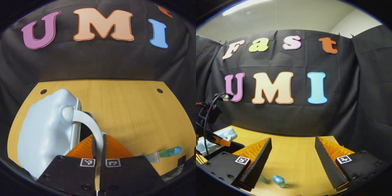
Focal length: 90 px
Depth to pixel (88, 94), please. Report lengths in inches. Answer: 19.6 inches
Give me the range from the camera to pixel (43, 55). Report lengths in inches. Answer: 16.7 inches
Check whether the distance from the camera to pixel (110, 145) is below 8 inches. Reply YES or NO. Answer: YES
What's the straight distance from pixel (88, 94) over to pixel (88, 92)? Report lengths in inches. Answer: 0.8 inches
